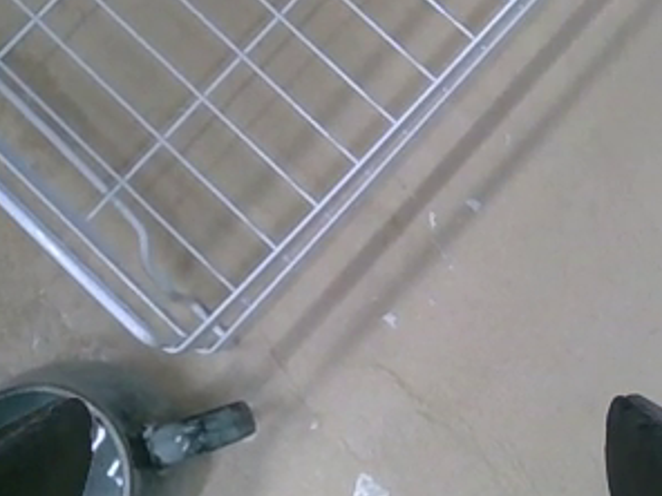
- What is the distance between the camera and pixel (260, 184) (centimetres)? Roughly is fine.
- It's about 45 cm away.
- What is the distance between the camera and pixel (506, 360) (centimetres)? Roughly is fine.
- It's about 43 cm away.
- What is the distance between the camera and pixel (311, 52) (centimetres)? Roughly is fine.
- It's about 45 cm away.
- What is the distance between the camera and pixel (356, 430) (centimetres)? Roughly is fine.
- It's about 43 cm away.
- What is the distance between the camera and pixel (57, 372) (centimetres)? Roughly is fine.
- It's about 44 cm away.
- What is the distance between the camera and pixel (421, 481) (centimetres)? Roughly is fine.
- It's about 42 cm away.
